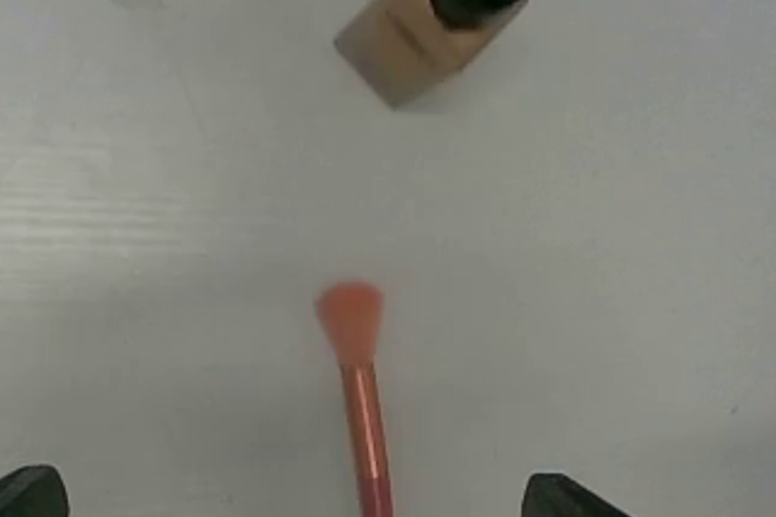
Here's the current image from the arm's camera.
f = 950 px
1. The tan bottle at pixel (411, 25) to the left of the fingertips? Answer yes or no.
No
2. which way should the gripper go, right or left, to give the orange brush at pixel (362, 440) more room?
Left
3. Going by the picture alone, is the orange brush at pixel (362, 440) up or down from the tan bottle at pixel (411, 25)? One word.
Down
